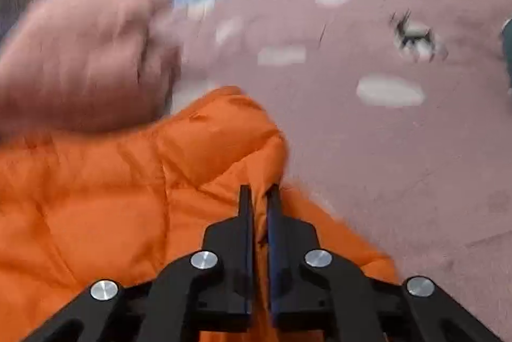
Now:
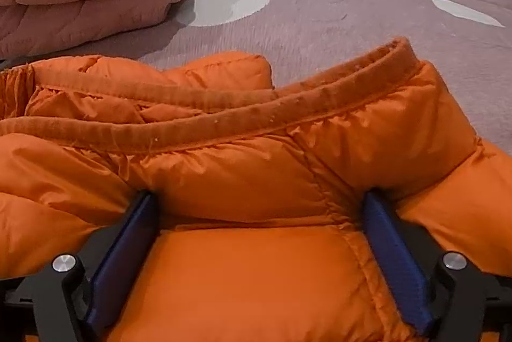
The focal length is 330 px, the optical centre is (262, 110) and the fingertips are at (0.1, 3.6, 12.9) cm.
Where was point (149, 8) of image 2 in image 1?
[139, 109]
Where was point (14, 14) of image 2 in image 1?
[46, 115]
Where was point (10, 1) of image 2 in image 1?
[43, 110]
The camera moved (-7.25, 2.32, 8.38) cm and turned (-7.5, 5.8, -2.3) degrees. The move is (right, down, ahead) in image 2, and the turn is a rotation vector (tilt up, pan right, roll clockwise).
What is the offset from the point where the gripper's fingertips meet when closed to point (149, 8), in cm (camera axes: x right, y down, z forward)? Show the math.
In image 1: (139, 109)
Lens distortion: too large to triangulate
Depth by eye ≈ 19.8 cm
Right of the camera ≈ -7.3 cm
Down from the camera ≈ -6.7 cm
From the fingertips = (right, down, depth) - fingertips = (-7.3, -6.7, 19.8) - (0.1, 3.6, 12.9) = (-7.4, -10.3, 6.9) cm
Is that point where the fingertips would close? no
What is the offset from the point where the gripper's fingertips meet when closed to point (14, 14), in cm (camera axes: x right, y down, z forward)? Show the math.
In image 1: (46, 115)
Lens distortion: too large to triangulate
Depth by eye ≈ 17.0 cm
Right of the camera ≈ -16.9 cm
Down from the camera ≈ -6.6 cm
From the fingertips = (right, down, depth) - fingertips = (-16.9, -6.6, 17.0) - (0.1, 3.6, 12.9) = (-17.0, -10.2, 4.1) cm
Is that point where the fingertips would close? no
